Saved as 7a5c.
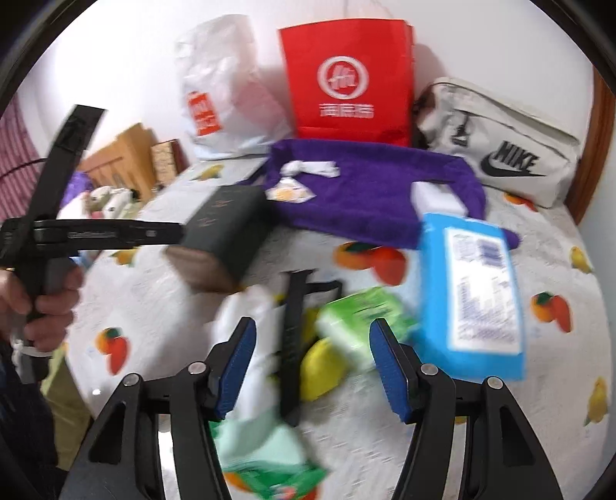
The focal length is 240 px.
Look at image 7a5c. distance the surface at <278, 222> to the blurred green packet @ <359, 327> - 0.189 metres.
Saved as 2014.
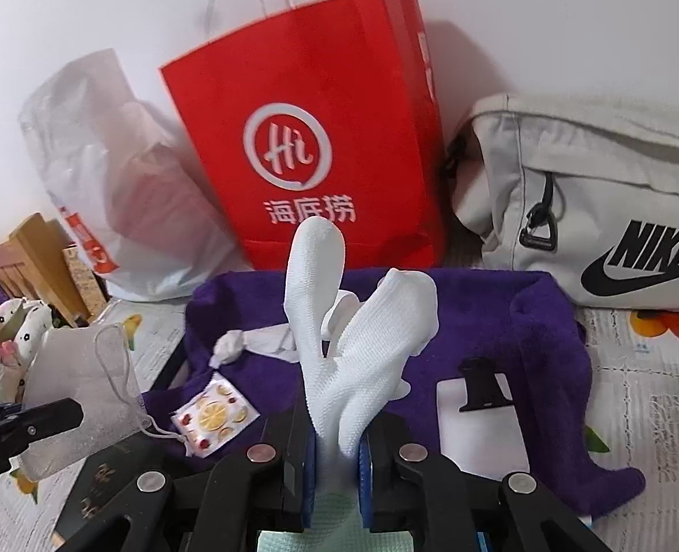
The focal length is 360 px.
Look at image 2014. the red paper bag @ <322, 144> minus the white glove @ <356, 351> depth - 0.184 metres.
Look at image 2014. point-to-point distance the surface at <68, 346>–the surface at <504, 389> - 0.279 metres.
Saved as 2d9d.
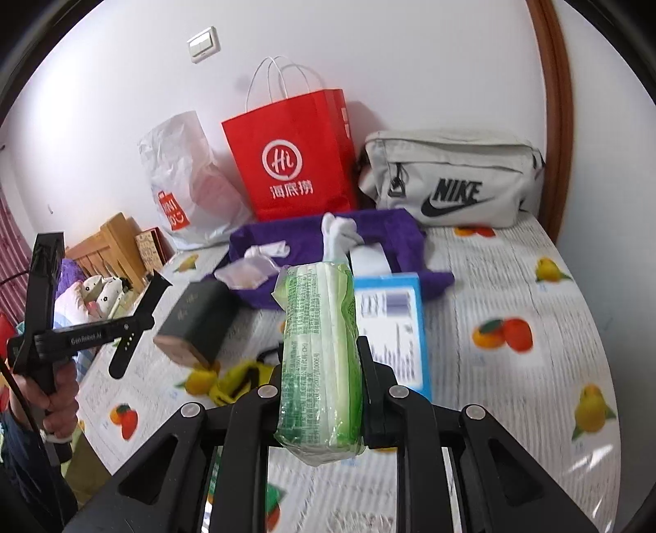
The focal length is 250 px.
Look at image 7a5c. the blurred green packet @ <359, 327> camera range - 0.156 metres.
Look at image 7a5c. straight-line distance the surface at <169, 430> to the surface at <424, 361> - 0.226 metres.
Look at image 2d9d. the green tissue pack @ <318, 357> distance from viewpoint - 0.083 metres.
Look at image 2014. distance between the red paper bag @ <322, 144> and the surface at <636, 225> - 0.268 metres.
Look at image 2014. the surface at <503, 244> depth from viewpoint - 0.285 metres.
